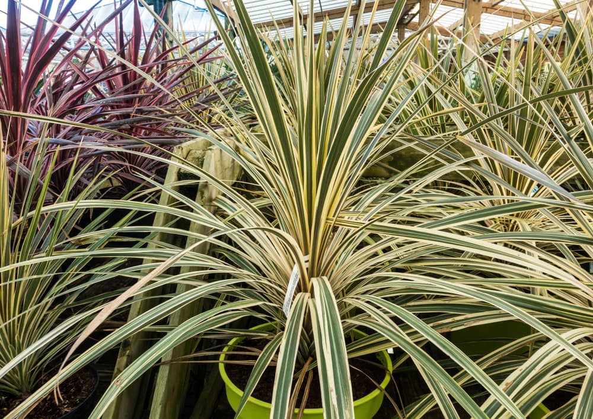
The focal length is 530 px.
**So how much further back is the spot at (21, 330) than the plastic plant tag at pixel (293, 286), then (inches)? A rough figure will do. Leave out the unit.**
7

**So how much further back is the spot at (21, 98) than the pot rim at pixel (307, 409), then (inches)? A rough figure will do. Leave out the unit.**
9

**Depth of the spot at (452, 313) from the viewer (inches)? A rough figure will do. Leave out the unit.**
35

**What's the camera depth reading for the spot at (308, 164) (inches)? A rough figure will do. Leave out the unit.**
32

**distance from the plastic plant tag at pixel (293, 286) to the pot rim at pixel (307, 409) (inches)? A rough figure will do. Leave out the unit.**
9

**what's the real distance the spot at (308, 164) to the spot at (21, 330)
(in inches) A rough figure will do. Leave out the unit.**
22

